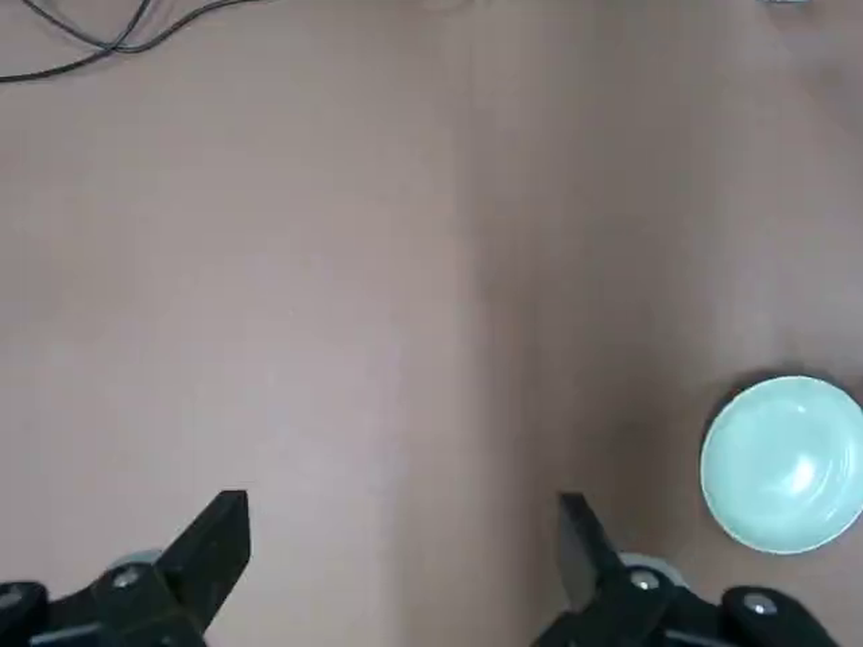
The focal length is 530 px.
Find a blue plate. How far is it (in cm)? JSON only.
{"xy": [784, 448], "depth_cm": 59.9}
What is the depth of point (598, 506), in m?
0.598
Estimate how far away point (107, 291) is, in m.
0.561
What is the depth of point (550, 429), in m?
0.590
